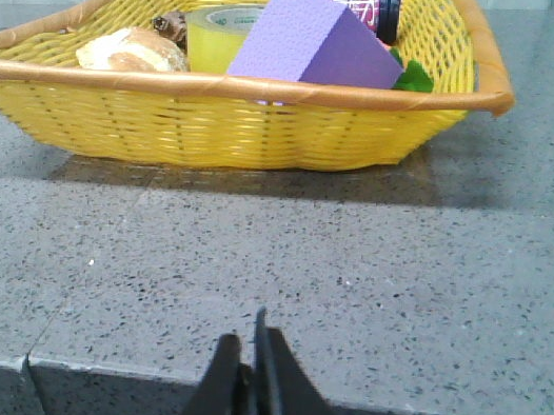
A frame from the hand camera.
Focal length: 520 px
Estimate the gripper-frame move that brings the fingertips to the bread roll.
(A) right: 7.4 cm; up: 6.1 cm; forward: 24.8 cm
(B) left: 7.4 cm; up: 6.1 cm; forward: 24.8 cm
(C) left: 7.4 cm; down: 6.1 cm; forward: 24.8 cm
(D) right: 7.4 cm; down: 6.1 cm; forward: 24.8 cm
B

how much do we translate the arm in the plane perpendicular to the gripper's axis to target the purple block
(A) left: 3.0 cm; up: 6.5 cm
(B) left: 3.0 cm; down: 6.5 cm
(C) right: 3.0 cm; down: 6.5 cm
(D) right: 3.0 cm; up: 6.5 cm
D

Forward gap along the gripper's pointing direction between gripper tips and the purple block?
(A) 28.2 cm
(B) 17.1 cm
(C) 10.4 cm
B

